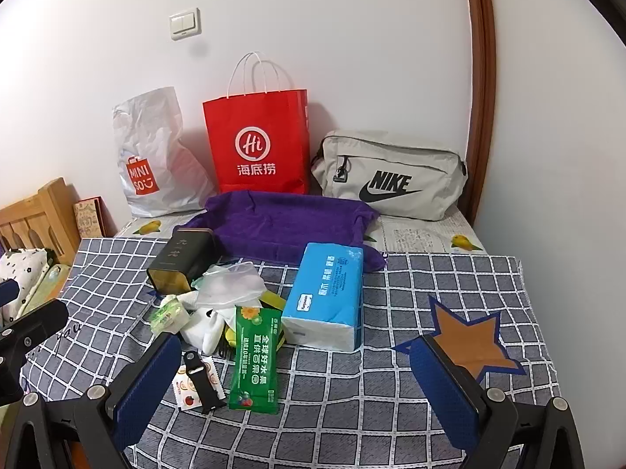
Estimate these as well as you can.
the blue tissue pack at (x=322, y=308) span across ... 89 millimeters
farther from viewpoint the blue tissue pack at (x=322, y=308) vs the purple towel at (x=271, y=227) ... the purple towel
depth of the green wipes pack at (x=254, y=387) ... 281 millimeters
